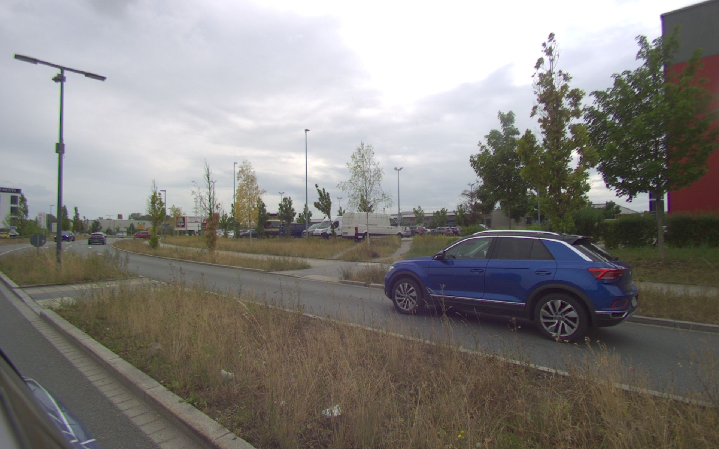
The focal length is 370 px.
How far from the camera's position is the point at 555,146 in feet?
29.3

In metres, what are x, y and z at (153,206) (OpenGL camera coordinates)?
(-15.58, 1.26, -29.04)

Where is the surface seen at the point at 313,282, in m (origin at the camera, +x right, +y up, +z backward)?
(-1.33, -1.88, -12.25)

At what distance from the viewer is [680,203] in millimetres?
18131

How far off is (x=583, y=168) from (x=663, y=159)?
6.64m

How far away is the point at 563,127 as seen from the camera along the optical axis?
880cm

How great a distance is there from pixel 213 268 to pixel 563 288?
49.1 feet

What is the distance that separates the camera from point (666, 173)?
12.3 metres

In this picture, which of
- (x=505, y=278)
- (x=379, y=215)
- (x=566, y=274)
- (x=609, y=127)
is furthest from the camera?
(x=379, y=215)

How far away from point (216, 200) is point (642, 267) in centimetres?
2010

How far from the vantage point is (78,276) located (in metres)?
10.3

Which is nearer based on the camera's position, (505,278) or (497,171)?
(505,278)

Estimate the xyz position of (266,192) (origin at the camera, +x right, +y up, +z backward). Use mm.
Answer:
(-7527, 2614, -32208)

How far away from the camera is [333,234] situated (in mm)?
32608

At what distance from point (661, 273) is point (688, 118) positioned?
11.3 m

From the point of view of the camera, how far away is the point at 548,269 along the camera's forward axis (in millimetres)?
5322

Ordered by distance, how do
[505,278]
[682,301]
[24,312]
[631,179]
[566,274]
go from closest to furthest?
[682,301] → [566,274] → [505,278] → [24,312] → [631,179]

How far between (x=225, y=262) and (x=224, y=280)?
19.1ft

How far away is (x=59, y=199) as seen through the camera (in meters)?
12.8

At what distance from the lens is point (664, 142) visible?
46.2 feet

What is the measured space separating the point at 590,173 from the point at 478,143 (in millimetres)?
8736

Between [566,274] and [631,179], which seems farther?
[631,179]

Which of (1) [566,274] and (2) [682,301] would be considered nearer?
(2) [682,301]
